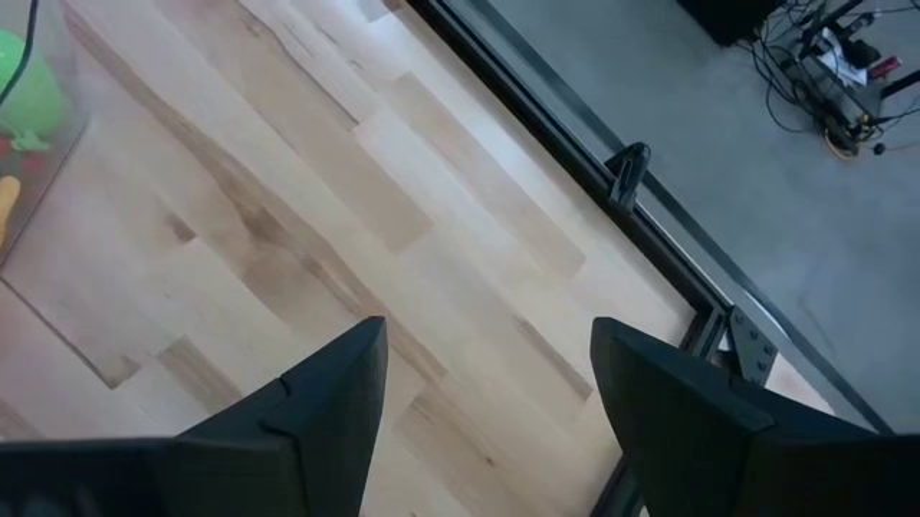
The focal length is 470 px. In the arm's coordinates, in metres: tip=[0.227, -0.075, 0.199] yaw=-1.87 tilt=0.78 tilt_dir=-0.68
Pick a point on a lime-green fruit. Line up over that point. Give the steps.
Lime-green fruit: pixel (33, 109)
Where the gripper would land: (358, 392)
Error right in the picture ≈ -0.188 m
Error up in the picture ≈ 0.134 m
Picture right, in the arm's axes = (cos(yaw), sin(yaw)) = (cos(-1.87), sin(-1.87)) = (-0.295, -0.956)
Picture up, in the arm's axes = (-sin(yaw), cos(yaw)) = (0.956, -0.295)
Move = error right * picture right + error up * picture up = -0.188 * (-0.295, -0.956) + 0.134 * (0.956, -0.295) = (0.184, 0.140) m
Goal = tip + move = (0.227, -0.075) + (0.184, 0.140) = (0.411, 0.065) m
Distance to move = sqrt(0.184^2 + 0.140^2) = 0.231 m
Lined up before the move (within 0.02 m)? 0.231 >= 0.02, so no
